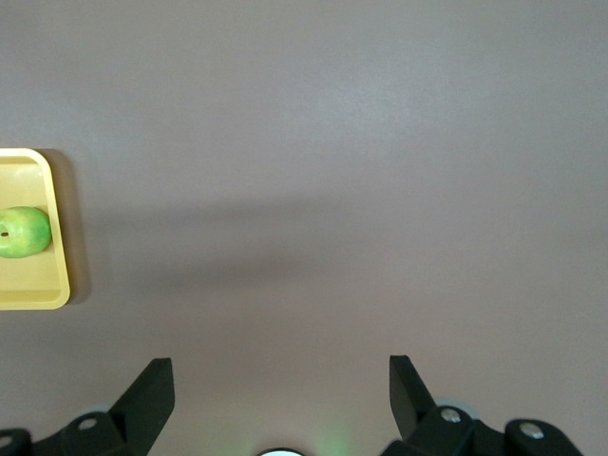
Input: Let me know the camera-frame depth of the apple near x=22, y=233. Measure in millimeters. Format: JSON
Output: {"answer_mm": 541}
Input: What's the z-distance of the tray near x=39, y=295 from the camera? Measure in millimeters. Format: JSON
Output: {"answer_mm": 619}
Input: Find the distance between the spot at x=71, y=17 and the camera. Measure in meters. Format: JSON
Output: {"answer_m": 0.539}
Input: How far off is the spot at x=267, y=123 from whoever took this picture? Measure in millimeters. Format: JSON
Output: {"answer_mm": 564}
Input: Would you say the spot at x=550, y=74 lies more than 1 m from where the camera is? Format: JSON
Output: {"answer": false}
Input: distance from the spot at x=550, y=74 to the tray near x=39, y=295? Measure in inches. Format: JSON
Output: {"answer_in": 34.9}
